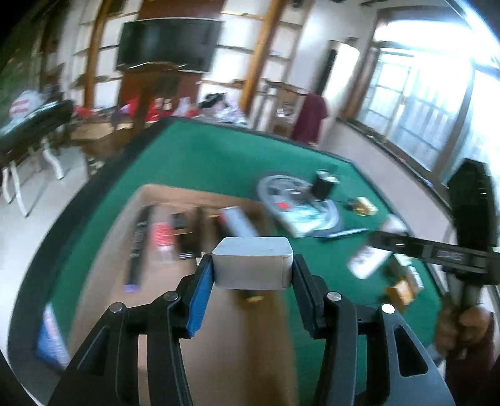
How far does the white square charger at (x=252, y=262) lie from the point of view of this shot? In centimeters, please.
10.8 cm
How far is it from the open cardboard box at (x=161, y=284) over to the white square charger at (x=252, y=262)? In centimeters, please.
14.5 cm
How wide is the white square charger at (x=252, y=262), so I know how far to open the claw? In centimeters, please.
4.6 cm
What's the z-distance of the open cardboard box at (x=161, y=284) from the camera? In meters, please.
0.195 m
